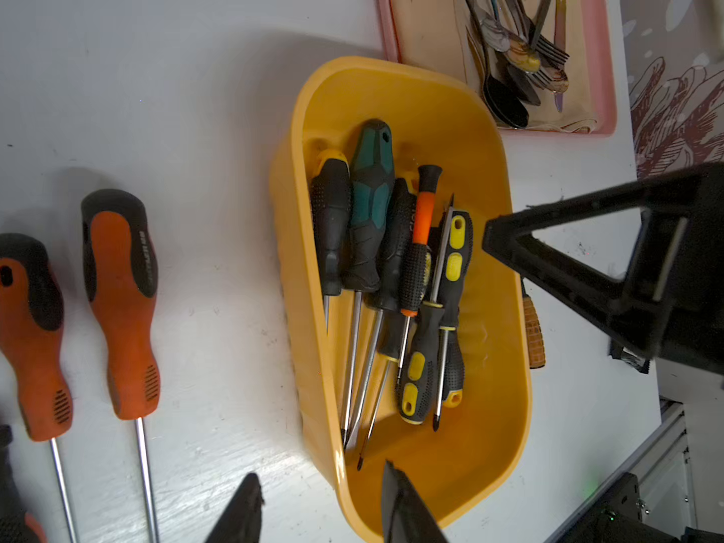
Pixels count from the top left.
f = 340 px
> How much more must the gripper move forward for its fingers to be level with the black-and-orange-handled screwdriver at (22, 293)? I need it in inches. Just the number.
2.3
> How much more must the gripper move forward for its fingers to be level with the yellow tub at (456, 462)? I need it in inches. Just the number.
3.8
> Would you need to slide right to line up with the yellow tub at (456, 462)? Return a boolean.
true
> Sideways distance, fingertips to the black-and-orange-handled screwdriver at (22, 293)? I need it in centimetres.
left by 12.1
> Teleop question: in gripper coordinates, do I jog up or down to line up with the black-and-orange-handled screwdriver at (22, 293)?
up
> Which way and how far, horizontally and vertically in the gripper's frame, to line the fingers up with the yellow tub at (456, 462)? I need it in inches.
right by 3.7 / down by 4.5
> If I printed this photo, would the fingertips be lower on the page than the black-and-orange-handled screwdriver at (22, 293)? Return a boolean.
true
